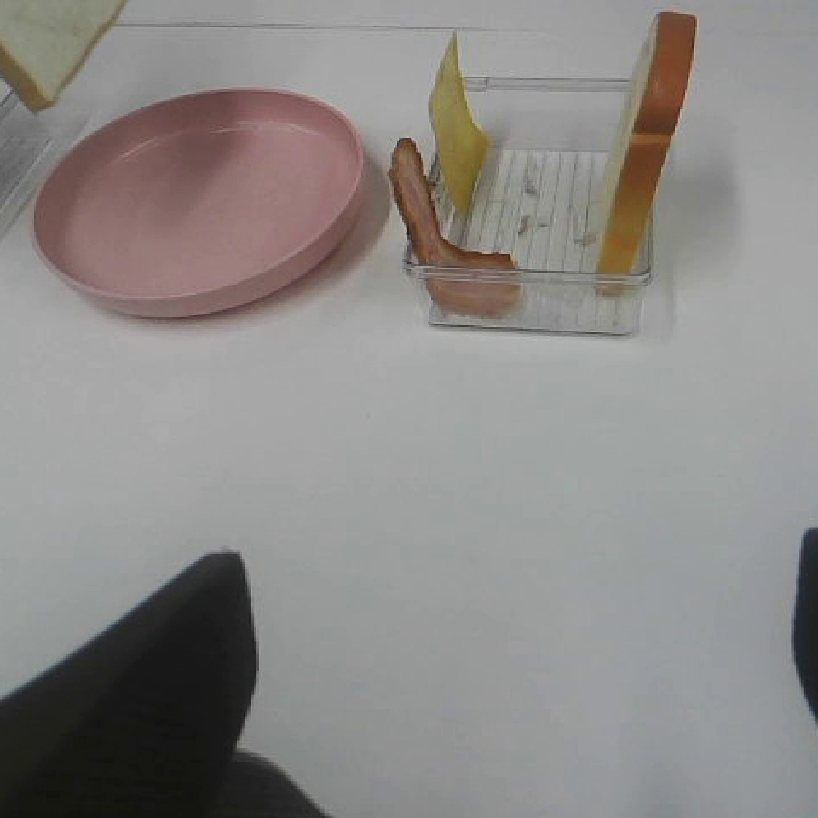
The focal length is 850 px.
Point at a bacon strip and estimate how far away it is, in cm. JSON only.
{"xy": [484, 299], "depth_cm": 46.7}
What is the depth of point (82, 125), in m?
0.64
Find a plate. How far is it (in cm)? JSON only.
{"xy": [200, 203], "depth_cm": 56.1}
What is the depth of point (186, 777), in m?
0.10
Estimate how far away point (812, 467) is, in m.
0.41
